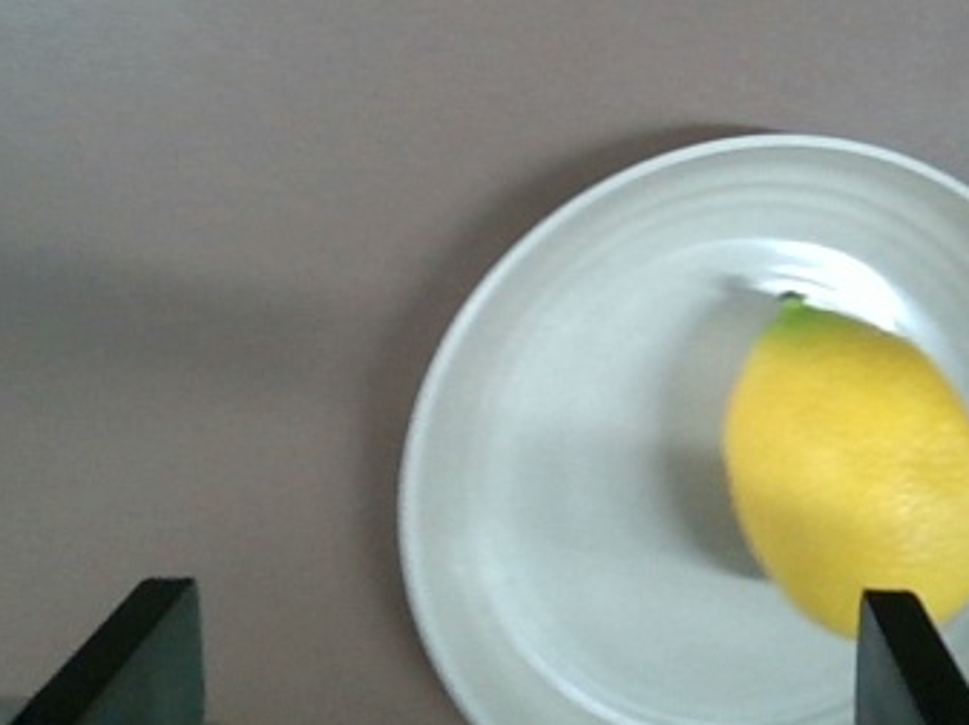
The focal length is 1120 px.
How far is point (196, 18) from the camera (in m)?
0.290
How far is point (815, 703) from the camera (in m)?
0.321
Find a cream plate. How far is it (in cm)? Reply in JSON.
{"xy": [608, 637], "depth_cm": 31.1}
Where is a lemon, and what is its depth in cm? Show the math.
Location: (864, 487)
Endpoints: (797, 606), (923, 354)
Size in pixels = sqrt((923 - 797)^2 + (606 - 354)^2) = 282 px
True size ≈ 7.0 cm
Distance from the camera = focal length * true size / size in pixels = 1120 * 7.0 / 282 = 27.8 cm
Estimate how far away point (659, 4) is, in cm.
30.5
